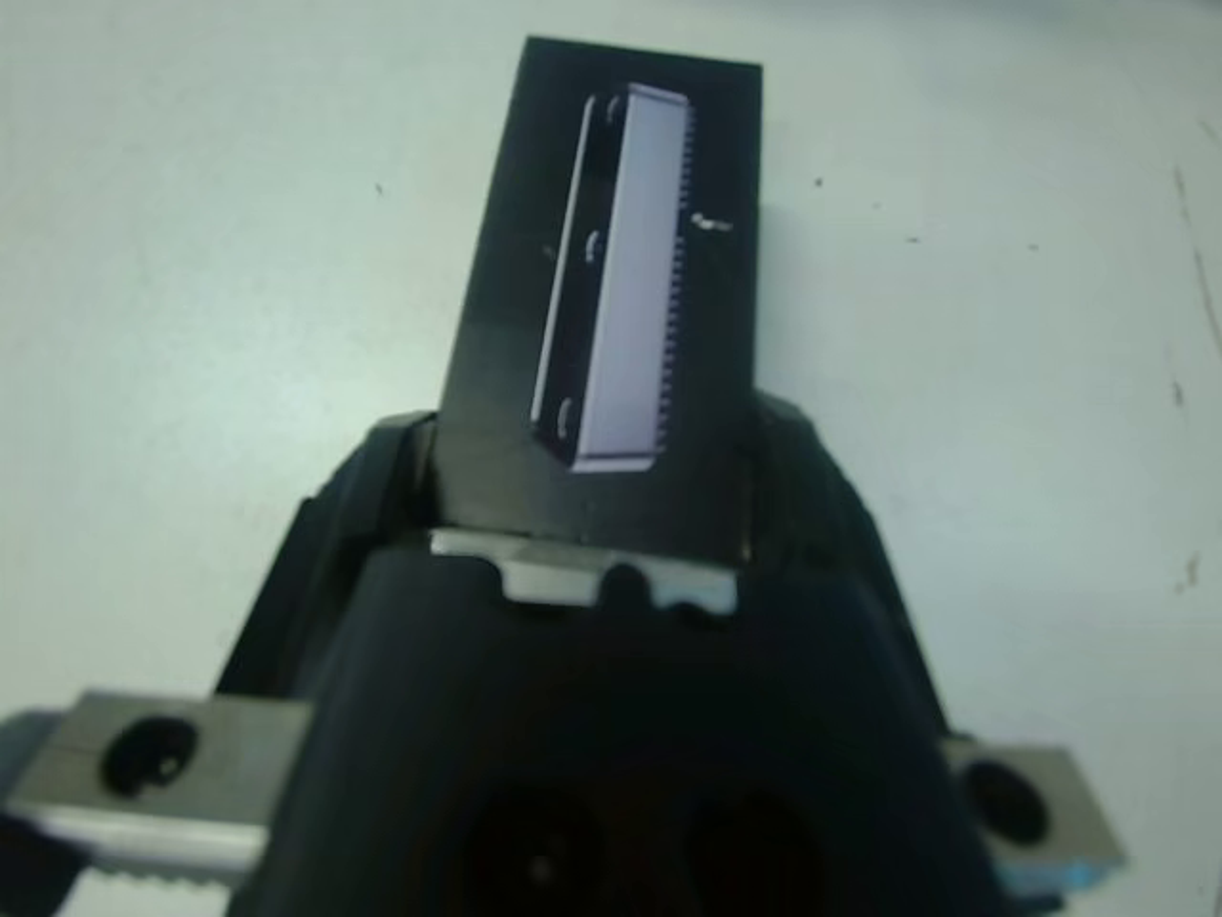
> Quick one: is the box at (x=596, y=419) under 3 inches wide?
Yep.
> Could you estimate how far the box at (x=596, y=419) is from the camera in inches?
3.7 inches.
